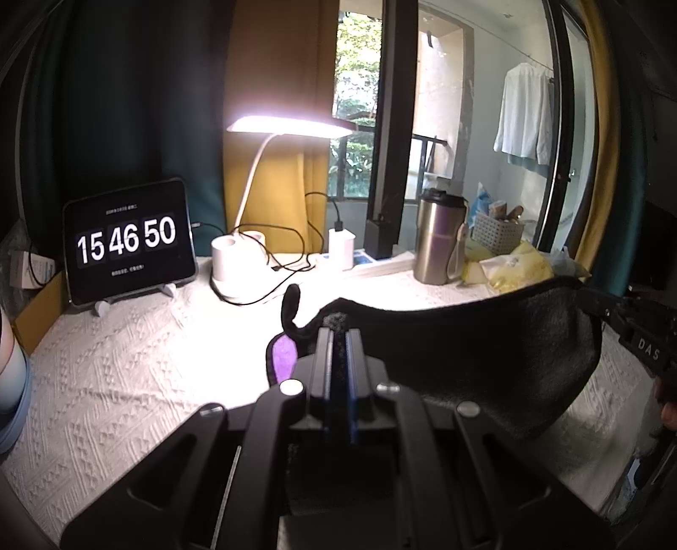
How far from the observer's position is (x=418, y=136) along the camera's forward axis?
2.028m

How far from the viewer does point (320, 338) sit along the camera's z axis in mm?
111

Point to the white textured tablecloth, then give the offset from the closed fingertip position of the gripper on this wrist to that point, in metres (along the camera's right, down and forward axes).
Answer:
(127, 372), offset (-0.241, 0.081, 0.080)

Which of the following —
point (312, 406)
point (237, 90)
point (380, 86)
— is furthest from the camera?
point (380, 86)

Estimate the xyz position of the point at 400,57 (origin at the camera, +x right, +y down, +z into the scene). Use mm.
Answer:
(147, -497, 429)

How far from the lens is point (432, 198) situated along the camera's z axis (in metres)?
0.393

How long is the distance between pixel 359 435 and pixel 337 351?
0.057 metres

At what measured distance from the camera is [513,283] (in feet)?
1.189

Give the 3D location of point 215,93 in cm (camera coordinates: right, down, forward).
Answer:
(-19.2, -28.6, 30.6)

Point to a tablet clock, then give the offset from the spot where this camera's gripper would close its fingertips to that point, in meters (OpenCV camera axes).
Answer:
(127, 241), offset (-0.341, -0.086, 0.190)

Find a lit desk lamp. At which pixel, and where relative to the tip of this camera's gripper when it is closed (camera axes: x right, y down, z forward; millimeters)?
(237,267), offset (-155, -44, 258)

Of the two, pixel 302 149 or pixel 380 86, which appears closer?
pixel 302 149

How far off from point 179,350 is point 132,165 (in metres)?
0.335

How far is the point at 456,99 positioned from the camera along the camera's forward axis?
176.8 centimetres

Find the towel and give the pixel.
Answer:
(478,351)

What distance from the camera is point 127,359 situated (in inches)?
8.89

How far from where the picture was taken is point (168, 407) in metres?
0.192

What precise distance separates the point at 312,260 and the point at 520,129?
1.828m

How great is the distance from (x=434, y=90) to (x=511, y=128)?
1.069 m

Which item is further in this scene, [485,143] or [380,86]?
[485,143]

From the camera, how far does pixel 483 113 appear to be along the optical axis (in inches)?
69.38
